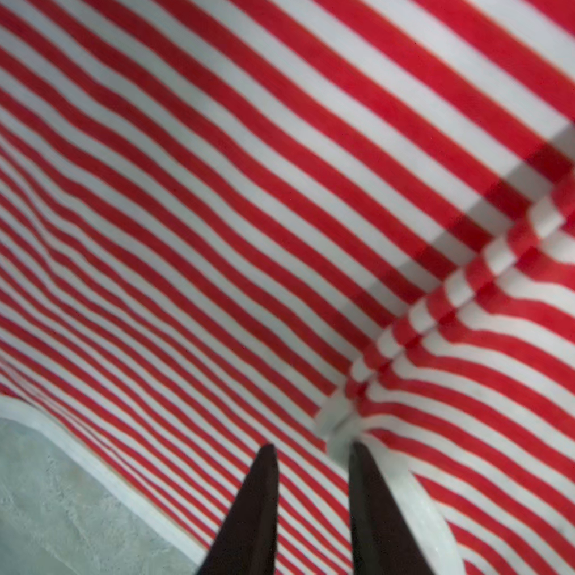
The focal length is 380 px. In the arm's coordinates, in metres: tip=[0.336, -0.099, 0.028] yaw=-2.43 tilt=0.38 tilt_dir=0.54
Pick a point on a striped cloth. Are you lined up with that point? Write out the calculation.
Striped cloth: pixel (428, 167)
Spot straight below the gripper: (331, 404)
Gap right in the picture ~ 0.020 m
Gap up in the picture ~ 0.066 m
Picture right, in the arm's axes = (cos(yaw), sin(yaw)) = (cos(-2.43), sin(-2.43)) = (-0.757, -0.653)
Picture up, in the arm's axes = (-sin(yaw), cos(yaw)) = (0.653, -0.757)
Move = gap right * picture right + gap up * picture up = 0.020 * (-0.757, -0.653) + 0.066 * (0.653, -0.757) = (0.028, -0.063) m
Goal = tip + move = (0.336, -0.099) + (0.028, -0.063) = (0.364, -0.162) m
Length of the move = sqrt(0.028**2 + (-0.063)**2) = 0.069 m
Lined up (within 0.02 m)? 0.069 >= 0.02, so no
